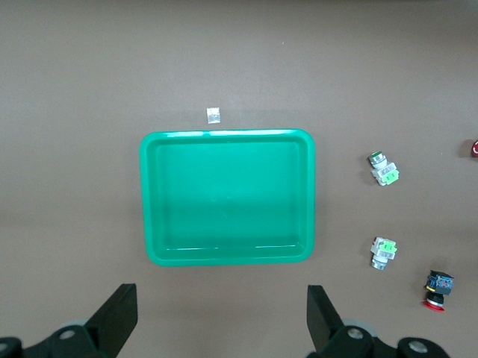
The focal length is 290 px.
How far is the green tray at pixel 229,197 from where the picture was taken, in mm? Number only.
589
How about the green tray at pixel 229,197, does it exceed 200 millimetres across? Reply YES or NO.
YES
